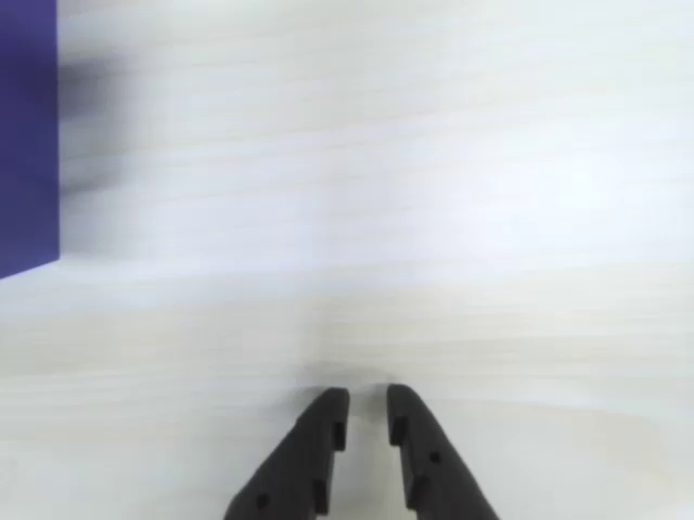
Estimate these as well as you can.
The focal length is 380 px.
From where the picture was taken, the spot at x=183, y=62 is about 13 centimeters away.
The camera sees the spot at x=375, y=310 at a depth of 13 centimeters.
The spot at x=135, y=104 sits 14 centimeters from the camera.
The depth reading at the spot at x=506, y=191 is 12 centimeters.
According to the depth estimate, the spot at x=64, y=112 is 14 centimeters from the camera.
